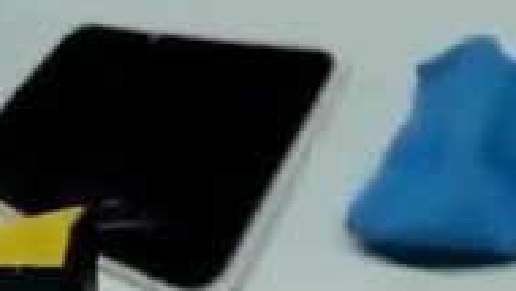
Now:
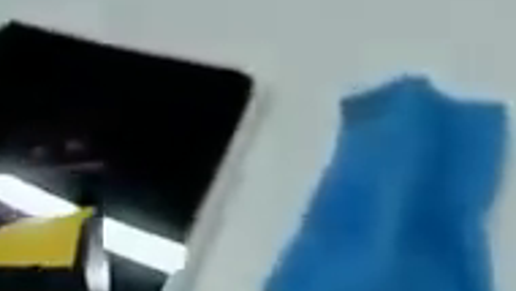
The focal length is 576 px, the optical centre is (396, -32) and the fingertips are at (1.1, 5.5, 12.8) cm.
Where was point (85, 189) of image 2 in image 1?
[160, 155]
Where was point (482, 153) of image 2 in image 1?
out of view
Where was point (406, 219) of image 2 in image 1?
[478, 156]
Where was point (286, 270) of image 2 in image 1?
[367, 202]
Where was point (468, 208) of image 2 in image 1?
out of view
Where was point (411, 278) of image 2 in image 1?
[483, 205]
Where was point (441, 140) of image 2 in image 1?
[507, 89]
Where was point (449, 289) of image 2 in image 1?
out of view
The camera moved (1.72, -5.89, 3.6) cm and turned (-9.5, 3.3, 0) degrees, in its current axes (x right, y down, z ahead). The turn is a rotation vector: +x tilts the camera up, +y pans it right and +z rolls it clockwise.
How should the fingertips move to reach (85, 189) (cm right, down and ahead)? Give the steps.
Same point in image 1: (160, 155)
Lens distortion: too large to triangulate
Depth: about 24.3 cm
Right of the camera: about -15.6 cm
Down from the camera: about 11.0 cm
Offset = (right, down, depth) - fingertips = (-15.6, 11.0, 24.3) - (1.1, 5.5, 12.8) = (-16.7, 5.5, 11.5) cm
Is that point where the fingertips would close? no
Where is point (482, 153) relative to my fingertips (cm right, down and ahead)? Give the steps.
Same point in image 1: out of view, so can't triangulate
Depth: about 22.6 cm
Right of the camera: about 3.5 cm
Down from the camera: about 7.6 cm
Offset = (right, down, depth) - fingertips = (3.5, 7.6, 22.6) - (1.1, 5.5, 12.8) = (2.4, 2.1, 9.8) cm
Is that point where the fingertips would close? no
